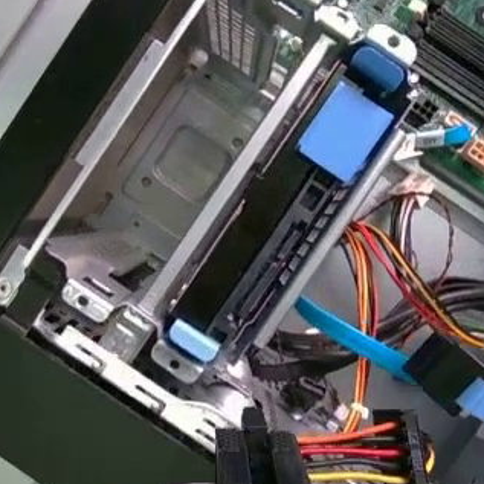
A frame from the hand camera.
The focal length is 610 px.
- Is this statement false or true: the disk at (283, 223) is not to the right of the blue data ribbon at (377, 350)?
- True.
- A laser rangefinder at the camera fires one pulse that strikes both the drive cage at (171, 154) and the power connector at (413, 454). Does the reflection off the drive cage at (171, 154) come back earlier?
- No.
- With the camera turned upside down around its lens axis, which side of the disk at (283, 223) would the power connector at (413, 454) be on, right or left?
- Left.
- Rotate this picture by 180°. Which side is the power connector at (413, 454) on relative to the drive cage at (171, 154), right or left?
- Left.
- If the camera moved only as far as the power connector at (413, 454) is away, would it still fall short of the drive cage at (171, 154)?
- Yes.
